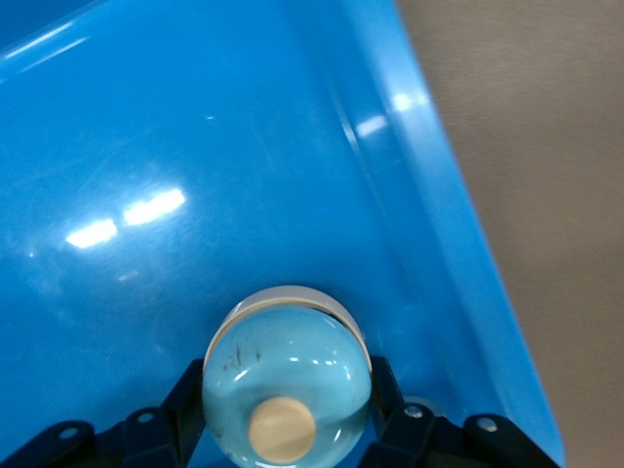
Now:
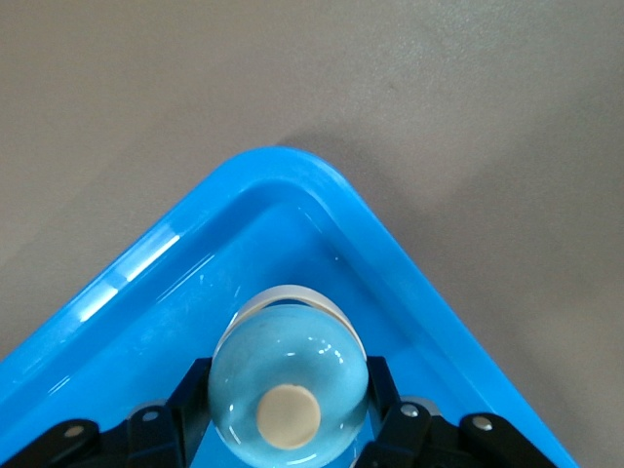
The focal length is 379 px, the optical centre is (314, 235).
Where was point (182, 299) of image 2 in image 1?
[97, 29]
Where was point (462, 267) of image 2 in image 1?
[445, 79]
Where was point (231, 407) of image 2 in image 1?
moved
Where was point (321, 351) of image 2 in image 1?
moved
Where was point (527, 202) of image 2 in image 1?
[547, 16]
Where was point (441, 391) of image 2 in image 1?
[377, 232]
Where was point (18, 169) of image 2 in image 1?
out of view
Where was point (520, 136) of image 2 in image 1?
out of view
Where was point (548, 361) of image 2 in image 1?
[517, 232]
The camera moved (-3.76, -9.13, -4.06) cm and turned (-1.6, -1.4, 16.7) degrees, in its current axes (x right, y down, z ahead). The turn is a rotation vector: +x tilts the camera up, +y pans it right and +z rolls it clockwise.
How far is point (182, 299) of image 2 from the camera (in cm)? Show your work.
Match in image 1: (97, 29)
Lens distortion: small
With the camera's turn undone = (97, 29) rotated by (1.6, 1.4, -16.7) degrees = (55, 89)
Parallax in y = 89 - 299 = -210 px
Pixels from centre = 89 - 235 = -146 px
Depth = (focal length × move down - pixels from centre × move ahead) / parallax = (379 × (-9.13) - (-146) × (-4.06)) / (-210) = (-3460.27 - 592.76) / (-210) = -4053.03 / (-210) = 19.3 cm
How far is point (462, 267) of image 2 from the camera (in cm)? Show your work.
Match in image 1: (445, 79)
Lens distortion: small
With the camera's turn undone = (445, 79) rotated by (1.6, 1.4, -16.7) degrees = (404, 32)
Parallax in y = 32 - 267 = -235 px
Pixels from centre = 32 - 235 = -203 px
Depth = (focal length × move down - pixels from centre × move ahead) / parallax = (379 × (-9.13) - (-203) × (-4.06)) / (-235) = (-3460.27 - 824.18) / (-235) = -4284.45 / (-235) = 18.2 cm
